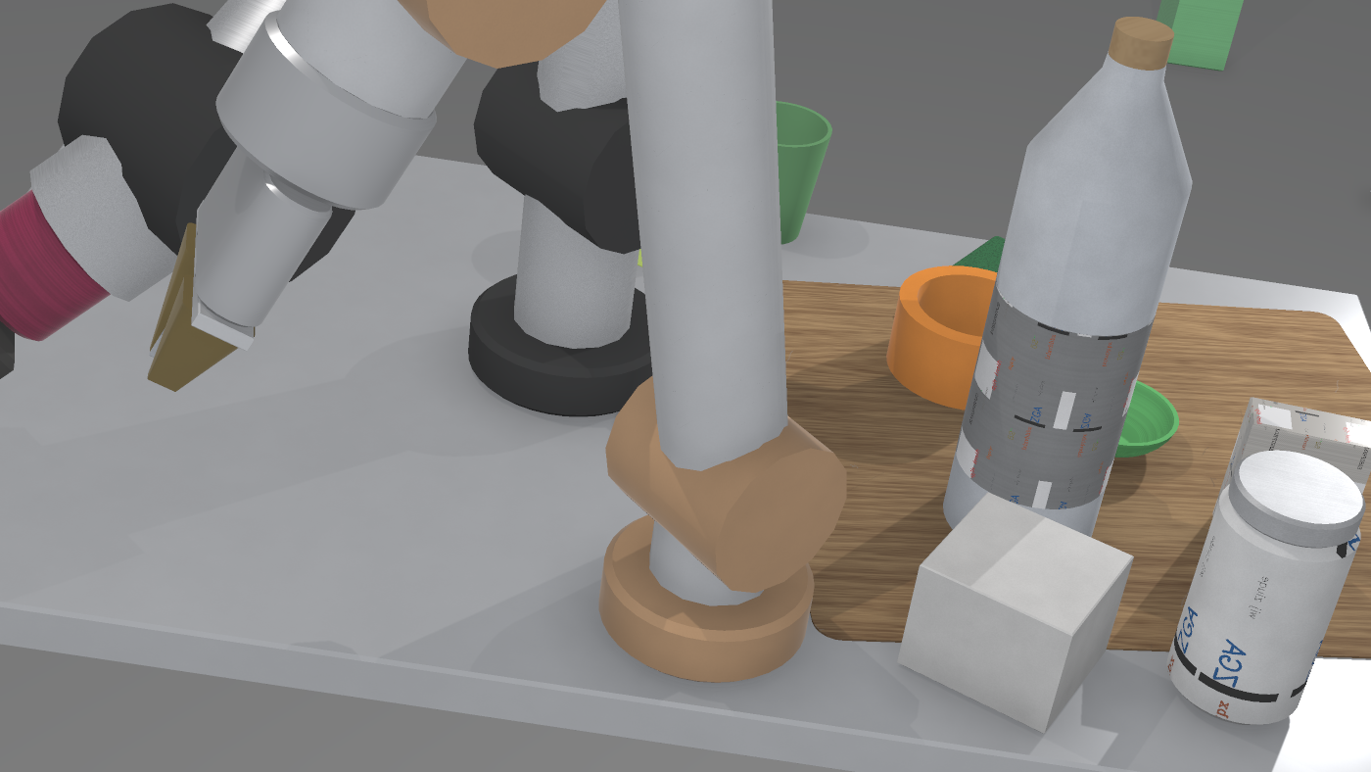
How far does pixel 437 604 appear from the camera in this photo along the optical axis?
110.1 centimetres

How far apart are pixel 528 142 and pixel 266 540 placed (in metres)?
0.268

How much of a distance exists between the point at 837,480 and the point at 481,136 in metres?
0.327

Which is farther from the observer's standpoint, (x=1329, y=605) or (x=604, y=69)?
(x=604, y=69)

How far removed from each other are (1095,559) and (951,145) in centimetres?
277.4

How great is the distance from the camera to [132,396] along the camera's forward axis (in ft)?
4.017

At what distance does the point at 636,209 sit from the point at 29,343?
377mm

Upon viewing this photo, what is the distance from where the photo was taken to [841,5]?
428.4 cm

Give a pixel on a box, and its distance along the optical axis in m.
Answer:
[1014, 610], 1.049 m

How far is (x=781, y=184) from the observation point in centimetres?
143.5

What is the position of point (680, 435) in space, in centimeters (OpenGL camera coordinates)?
(-0.3, -2.4, -101.6)

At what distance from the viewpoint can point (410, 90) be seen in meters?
0.739

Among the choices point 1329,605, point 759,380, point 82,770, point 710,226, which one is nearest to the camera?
point 710,226

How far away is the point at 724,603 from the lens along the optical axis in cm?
107.4

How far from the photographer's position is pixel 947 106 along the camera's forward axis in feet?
12.922

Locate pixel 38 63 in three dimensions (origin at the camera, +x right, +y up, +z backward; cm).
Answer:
(-112.1, 55.9, -363.1)

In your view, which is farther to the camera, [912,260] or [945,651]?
[912,260]

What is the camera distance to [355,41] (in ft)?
2.378

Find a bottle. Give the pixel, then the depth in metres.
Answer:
(1076, 291), 1.094 metres
